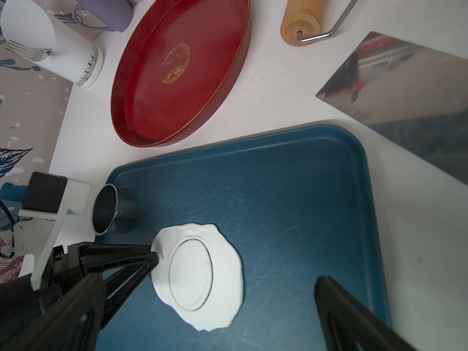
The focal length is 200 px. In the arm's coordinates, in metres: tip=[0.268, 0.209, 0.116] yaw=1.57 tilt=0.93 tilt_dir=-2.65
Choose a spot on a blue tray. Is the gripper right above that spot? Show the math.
Blue tray: at (280, 188)
Where the gripper would land: (279, 266)
Offset right in the image ≈ 0.007 m
Offset up in the image ≈ 0.067 m
Image right, in the arm's axes = (cos(yaw), sin(yaw)) = (cos(1.57), sin(1.57)) = (0.001, 1.000)
Image up, in the arm's axes = (-sin(yaw), cos(yaw)) = (-1.000, 0.001)
Move = offset right * image right + offset up * image up = 0.007 * (0.001, 1.000) + 0.067 * (-1.000, 0.001) = (-0.067, 0.007) m
New position = tip + move = (0.268, 0.209) + (-0.067, 0.007) = (0.201, 0.216) m
Length of the move = sqrt((-0.067)^2 + 0.007^2) = 0.067 m
Lined up (within 0.02 m)? 0.067 >= 0.02, so no
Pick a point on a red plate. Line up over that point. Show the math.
Red plate: at (185, 54)
Where the gripper would land: (279, 266)
Offset right in the image ≈ -0.131 m
Offset up in the image ≈ 0.301 m
Image right, in the arm's axes = (cos(yaw), sin(yaw)) = (cos(1.57), sin(1.57)) = (0.001, 1.000)
Image up, in the arm's axes = (-sin(yaw), cos(yaw)) = (-1.000, 0.001)
Move = offset right * image right + offset up * image up = -0.131 * (0.001, 1.000) + 0.301 * (-1.000, 0.001) = (-0.301, -0.131) m
New position = tip + move = (0.268, 0.209) + (-0.301, -0.131) = (-0.033, 0.078) m
Length of the move = sqrt((-0.301)^2 + (-0.131)^2) = 0.328 m
Lined up to begin with (within 0.02 m)? 0.328 >= 0.02, so no
